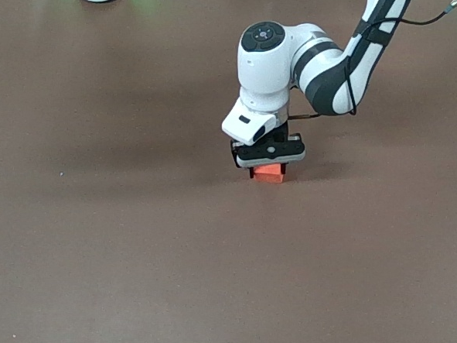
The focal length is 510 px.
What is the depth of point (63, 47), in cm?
124.4
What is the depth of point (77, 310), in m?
1.027
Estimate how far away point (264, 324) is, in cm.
101.4
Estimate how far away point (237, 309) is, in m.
1.025
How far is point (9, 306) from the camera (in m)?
1.032
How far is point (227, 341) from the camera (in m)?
1.005
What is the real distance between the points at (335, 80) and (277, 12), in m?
0.539
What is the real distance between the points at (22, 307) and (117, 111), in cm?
46.0
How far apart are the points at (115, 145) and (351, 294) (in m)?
0.619
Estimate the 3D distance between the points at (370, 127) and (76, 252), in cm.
69.0
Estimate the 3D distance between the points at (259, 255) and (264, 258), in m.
0.014
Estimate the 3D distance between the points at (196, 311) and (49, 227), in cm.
37.2
